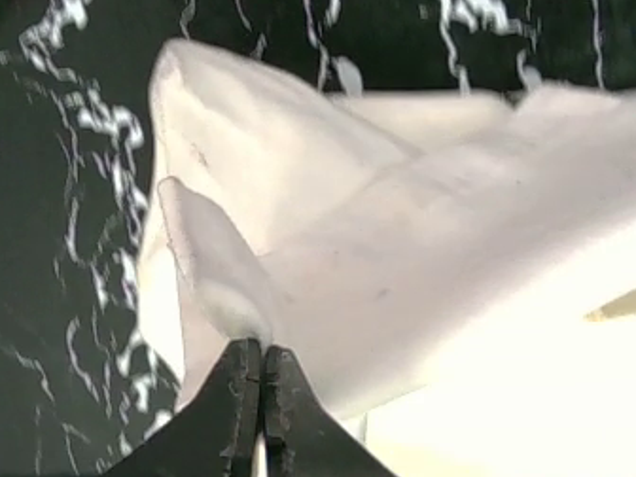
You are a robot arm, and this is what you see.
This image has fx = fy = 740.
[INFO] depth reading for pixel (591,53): 284 millimetres
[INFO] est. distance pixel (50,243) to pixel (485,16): 215 millimetres
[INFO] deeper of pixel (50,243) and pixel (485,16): pixel (50,243)
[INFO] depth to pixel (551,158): 272 millimetres
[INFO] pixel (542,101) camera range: 286 millimetres
